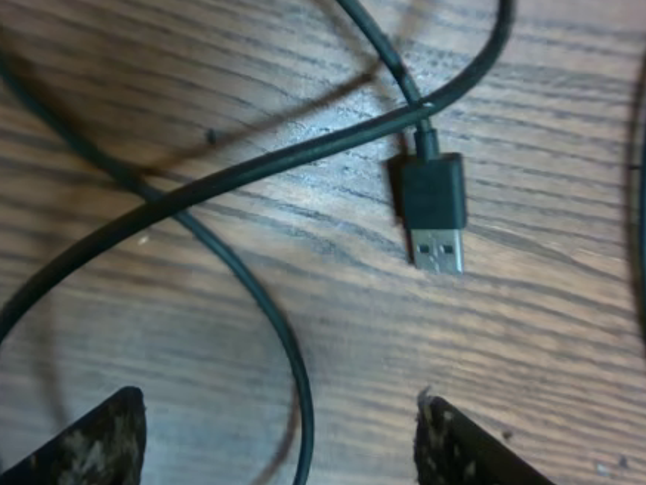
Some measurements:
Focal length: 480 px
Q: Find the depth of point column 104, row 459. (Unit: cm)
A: 7.1 cm
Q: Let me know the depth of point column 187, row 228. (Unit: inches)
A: 4.6 in
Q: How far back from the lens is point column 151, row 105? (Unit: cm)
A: 11.0 cm
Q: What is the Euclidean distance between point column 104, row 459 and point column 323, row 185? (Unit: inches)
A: 3.1 in
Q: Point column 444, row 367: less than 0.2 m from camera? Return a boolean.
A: true
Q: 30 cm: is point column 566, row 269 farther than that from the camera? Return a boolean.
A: false
